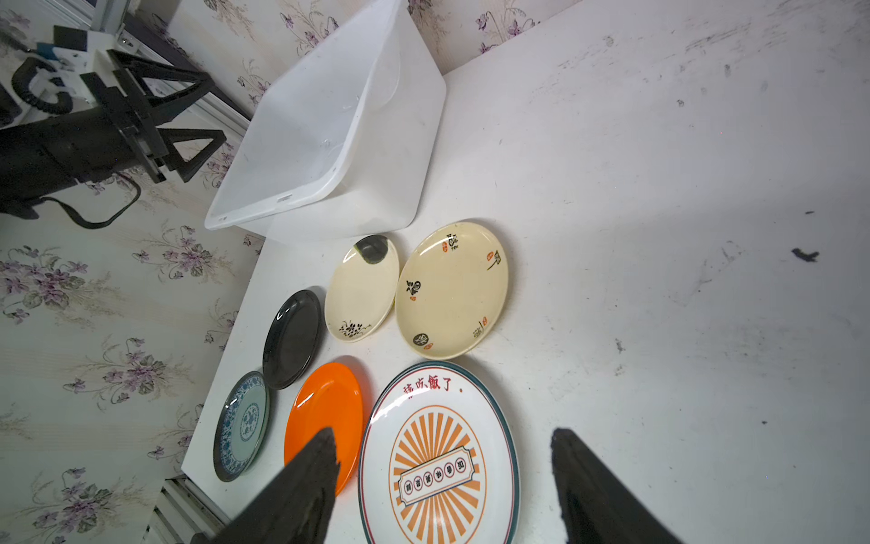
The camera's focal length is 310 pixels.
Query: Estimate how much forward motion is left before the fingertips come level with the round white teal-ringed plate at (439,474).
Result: The round white teal-ringed plate at (439,474) is 11.2 cm ahead.
